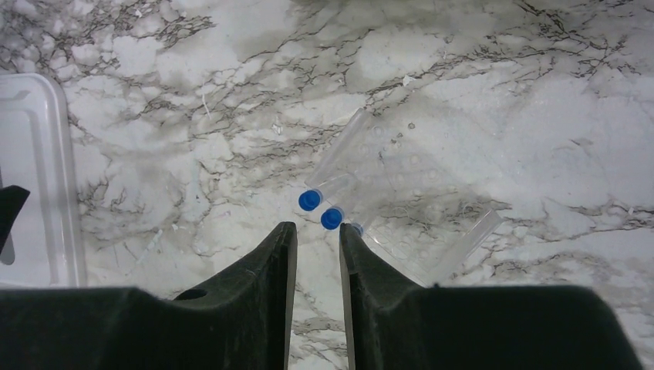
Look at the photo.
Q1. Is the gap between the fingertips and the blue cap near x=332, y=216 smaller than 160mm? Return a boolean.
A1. true

